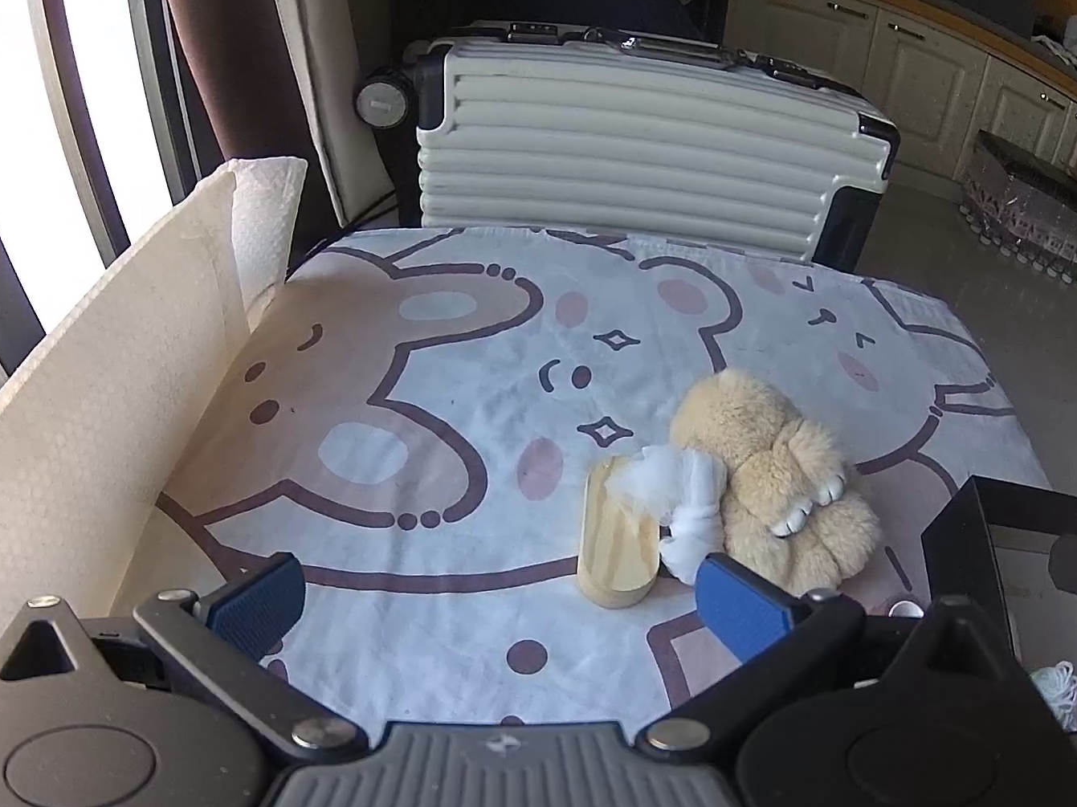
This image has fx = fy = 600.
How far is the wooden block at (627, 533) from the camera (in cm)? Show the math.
True size ~ 4.3 cm
Edge pixels: (582, 528), (658, 537)
Apparent size = sqrt((658 - 582)**2 + (537 - 528)**2) = 77 px
Distance = focal length * true size / apparent size = 600 * 4.3 / 77 = 33.5 cm
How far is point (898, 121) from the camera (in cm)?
109.8
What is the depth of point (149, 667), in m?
0.080
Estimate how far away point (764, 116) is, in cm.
46.6
